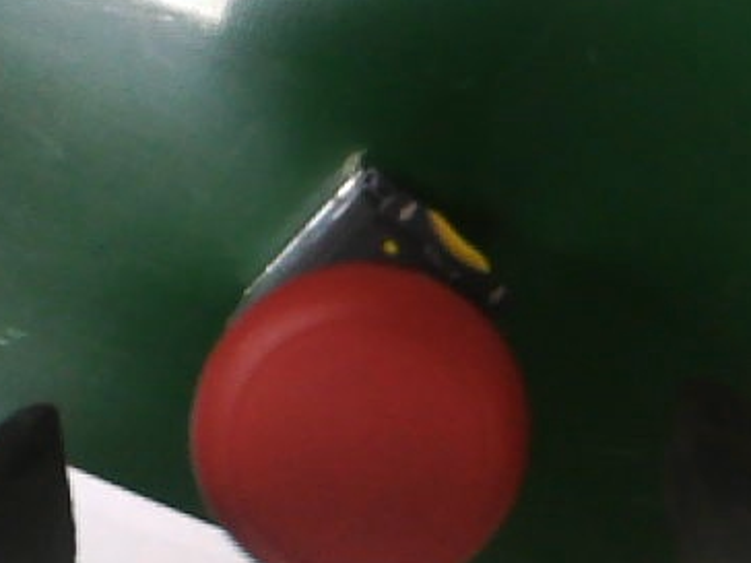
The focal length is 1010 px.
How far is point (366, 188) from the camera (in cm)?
16.7
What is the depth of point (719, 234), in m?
0.18
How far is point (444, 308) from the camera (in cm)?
12.1
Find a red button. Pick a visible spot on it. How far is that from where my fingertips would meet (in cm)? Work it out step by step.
Where the fingertips would meet: at (386, 475), depth: about 11.7 cm
Red button: at (360, 411), depth: about 11.4 cm
Ahead = object depth - fingertip depth = 11.4 - 11.7 = -0.3 cm
Right of the fingertips: about -0.3 cm
Down from the fingertips: about -0.8 cm
Distance = sqrt(ahead^2 + right^2 + down^2) = sqrt((-0.3)^2 + (-0.3)^2 + (-0.8)^2) = 0.9 cm
